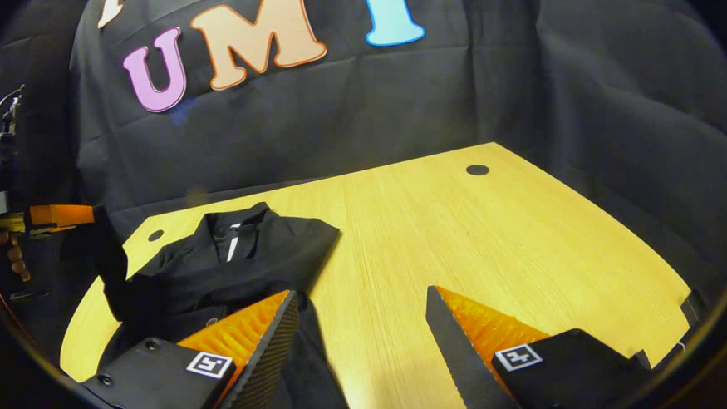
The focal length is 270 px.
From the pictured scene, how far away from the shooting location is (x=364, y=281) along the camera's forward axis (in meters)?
0.35

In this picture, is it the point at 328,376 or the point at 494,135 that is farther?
the point at 494,135

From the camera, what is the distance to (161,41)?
0.54 m

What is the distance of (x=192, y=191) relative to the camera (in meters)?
0.83

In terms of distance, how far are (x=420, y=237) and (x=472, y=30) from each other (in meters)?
0.65

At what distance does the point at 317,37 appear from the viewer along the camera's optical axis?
23.97 inches

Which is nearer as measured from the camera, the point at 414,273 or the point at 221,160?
the point at 414,273

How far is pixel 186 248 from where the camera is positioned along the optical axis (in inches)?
18.86

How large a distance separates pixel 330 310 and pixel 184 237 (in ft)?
1.52

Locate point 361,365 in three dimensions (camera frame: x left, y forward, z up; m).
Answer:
(0.001, 0.234, -0.186)

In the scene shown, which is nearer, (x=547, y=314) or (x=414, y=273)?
(x=547, y=314)

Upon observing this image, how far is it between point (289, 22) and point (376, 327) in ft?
2.64

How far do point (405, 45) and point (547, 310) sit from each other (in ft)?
2.40

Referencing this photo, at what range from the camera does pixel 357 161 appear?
0.79 m

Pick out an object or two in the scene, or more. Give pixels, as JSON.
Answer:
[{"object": "garment", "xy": [259, 255]}]

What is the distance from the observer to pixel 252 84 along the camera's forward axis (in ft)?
2.21

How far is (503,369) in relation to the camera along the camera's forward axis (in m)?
0.06

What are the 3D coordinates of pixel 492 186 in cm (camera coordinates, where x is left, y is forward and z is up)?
(-25.0, 49.0, 3.9)
